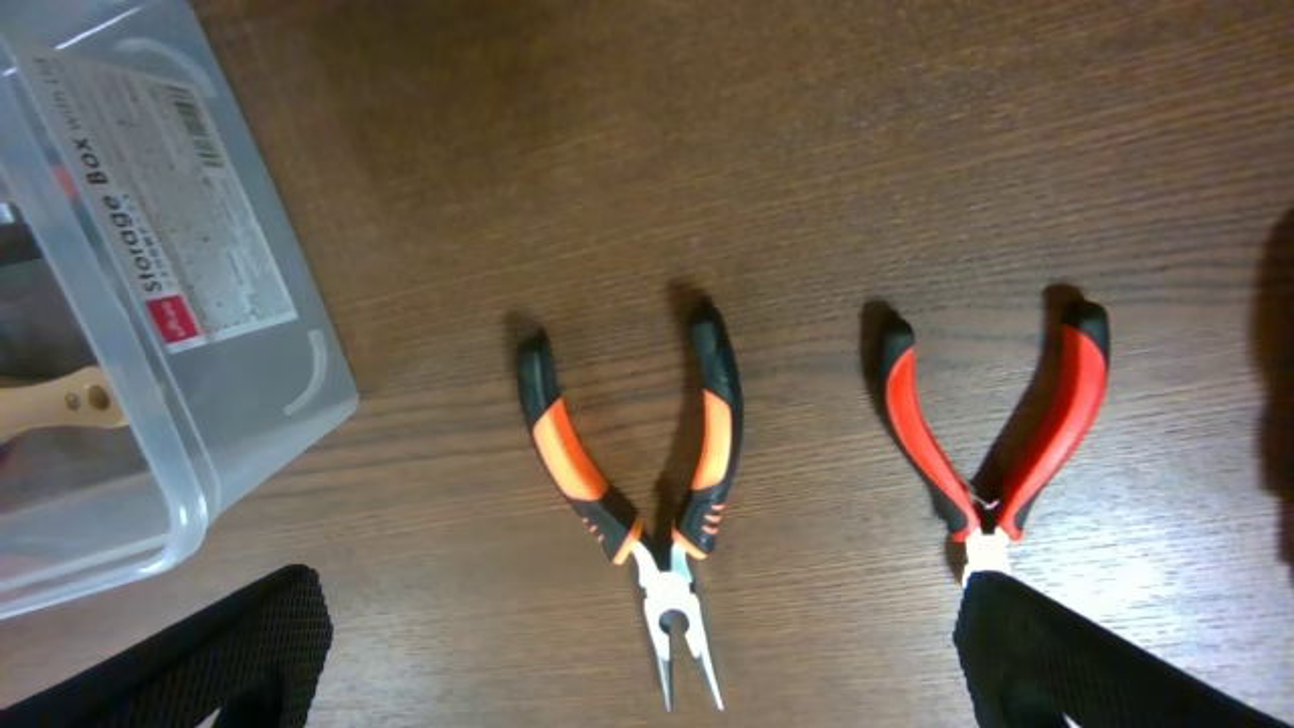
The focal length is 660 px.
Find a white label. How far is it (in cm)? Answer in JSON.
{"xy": [128, 118], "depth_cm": 18.7}
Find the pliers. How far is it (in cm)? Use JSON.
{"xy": [609, 514], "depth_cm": 24.1}
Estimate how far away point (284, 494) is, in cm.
28.0
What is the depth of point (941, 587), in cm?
24.5
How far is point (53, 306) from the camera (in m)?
0.272
